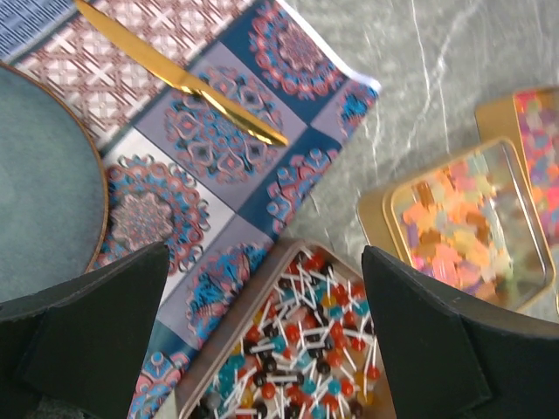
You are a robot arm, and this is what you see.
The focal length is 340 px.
Is the squares near <458, 227> in front of the gold knife near <192, 87>, as seen from the camera?
Answer: Nope
How far back from the lens is the spot at pixel <423, 257>? A rough figure will do.
Answer: 378 mm
How far back from the lens is the spot at pixel <312, 139>? A rough figure will do.
Answer: 342 mm
Is the spot at pixel <310, 229> in front of the spot at pixel <161, 97>, as seen from the camera?
Answer: Nope
Depth-wise, the spot at pixel <79, 238> or the spot at pixel <438, 221>: which comes first?
Answer: The spot at pixel <79, 238>
What distance is there between the squares near <458, 227> and the gold knife near <192, 87>? A rough figure will do.
Answer: 327 mm
Distance from the spot at pixel <161, 97> to the spot at pixel <312, 139>? A rough figure will do.
Answer: 146 mm
